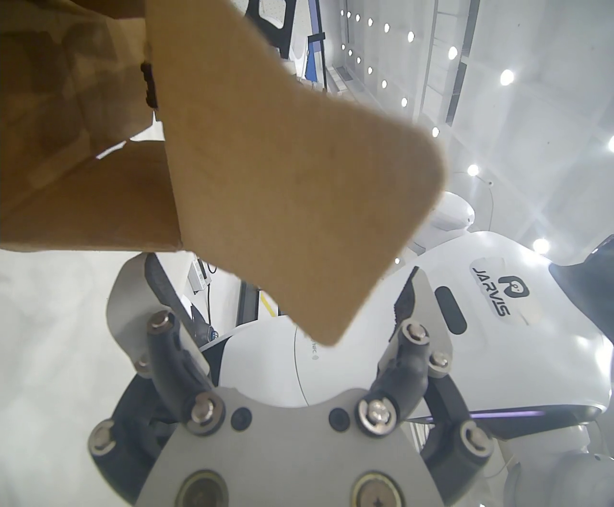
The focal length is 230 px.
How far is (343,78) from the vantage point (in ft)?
20.19

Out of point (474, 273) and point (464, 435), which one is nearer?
point (464, 435)

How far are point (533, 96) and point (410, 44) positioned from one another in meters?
2.75

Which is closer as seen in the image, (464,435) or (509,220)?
(464,435)

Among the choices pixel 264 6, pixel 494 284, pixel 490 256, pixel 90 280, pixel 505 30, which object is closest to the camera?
pixel 264 6

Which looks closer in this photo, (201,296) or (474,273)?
(474,273)

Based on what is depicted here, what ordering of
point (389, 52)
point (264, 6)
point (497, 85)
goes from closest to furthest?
1. point (264, 6)
2. point (497, 85)
3. point (389, 52)

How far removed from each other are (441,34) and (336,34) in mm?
3046

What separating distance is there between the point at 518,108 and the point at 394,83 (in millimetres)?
2992

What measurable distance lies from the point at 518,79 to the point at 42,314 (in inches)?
196.95

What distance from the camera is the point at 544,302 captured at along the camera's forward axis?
0.26 meters

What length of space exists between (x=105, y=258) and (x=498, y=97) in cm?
511.4

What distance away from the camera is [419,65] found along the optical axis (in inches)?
169.76

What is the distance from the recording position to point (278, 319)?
498 mm

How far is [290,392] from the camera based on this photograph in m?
0.40

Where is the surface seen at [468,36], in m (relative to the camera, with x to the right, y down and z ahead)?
(2.767, -3.488, 3.248)

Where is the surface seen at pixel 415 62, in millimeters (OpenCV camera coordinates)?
(2468, -3956, 4387)

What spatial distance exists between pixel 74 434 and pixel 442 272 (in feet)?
1.51

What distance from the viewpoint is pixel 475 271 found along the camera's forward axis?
30.1cm

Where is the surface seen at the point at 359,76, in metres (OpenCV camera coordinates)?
(1.809, -4.981, 6.107)

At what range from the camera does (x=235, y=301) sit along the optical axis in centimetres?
204.6

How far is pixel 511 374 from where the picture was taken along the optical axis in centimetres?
24.4

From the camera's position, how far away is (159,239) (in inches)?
3.18
